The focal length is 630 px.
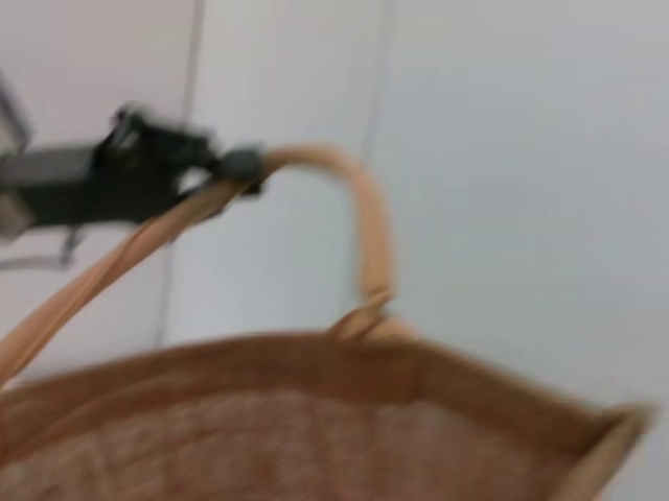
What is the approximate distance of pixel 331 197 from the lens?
64.0 centimetres

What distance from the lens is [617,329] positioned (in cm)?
41.9

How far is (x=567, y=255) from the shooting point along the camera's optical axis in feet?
1.44

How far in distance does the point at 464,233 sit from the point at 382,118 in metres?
0.13

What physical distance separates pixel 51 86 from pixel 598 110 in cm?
56.6

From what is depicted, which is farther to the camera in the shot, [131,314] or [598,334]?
[131,314]

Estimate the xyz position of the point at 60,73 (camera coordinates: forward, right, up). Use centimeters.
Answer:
(69.8, -30.7, 19.5)

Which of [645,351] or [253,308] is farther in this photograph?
[253,308]

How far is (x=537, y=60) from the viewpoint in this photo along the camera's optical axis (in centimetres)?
44.3

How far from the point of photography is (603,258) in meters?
0.42

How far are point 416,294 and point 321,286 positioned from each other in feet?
0.48

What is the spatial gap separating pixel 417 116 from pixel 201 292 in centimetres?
42.2

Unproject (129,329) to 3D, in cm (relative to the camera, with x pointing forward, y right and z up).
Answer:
(86.3, -28.8, -10.5)

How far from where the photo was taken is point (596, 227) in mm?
424

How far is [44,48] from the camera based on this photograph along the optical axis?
67.9cm

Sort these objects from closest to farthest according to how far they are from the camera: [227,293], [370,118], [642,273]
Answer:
1. [642,273]
2. [370,118]
3. [227,293]

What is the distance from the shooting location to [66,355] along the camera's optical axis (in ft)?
2.69

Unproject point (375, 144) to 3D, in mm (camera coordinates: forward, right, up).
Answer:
(559, 30, 95)

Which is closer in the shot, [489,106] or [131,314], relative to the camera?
[489,106]

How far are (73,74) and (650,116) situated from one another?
589 millimetres

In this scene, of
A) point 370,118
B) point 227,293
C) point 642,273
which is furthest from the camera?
point 227,293

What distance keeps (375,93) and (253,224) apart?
0.25 metres

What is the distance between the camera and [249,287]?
2.459 ft
